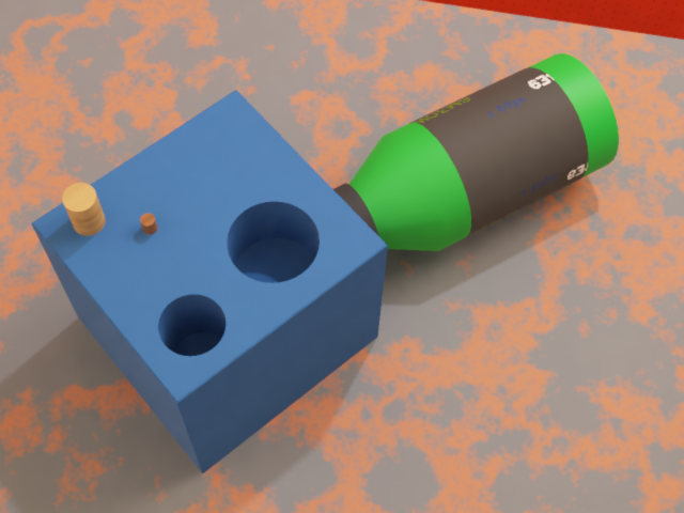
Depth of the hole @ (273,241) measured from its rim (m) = 0.026
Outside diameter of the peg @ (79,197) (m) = 0.011
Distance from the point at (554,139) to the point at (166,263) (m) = 0.160
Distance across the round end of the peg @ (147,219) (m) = 0.005
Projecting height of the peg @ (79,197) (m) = 0.016
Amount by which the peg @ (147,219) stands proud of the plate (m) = 0.006
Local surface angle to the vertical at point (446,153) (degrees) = 83
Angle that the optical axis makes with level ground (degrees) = 63
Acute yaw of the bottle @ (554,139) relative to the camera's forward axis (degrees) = 59
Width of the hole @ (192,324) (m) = 0.022
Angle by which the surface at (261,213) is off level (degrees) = 90
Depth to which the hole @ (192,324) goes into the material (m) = 0.031
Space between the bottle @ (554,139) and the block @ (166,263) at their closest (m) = 0.005
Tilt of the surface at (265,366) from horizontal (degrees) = 90
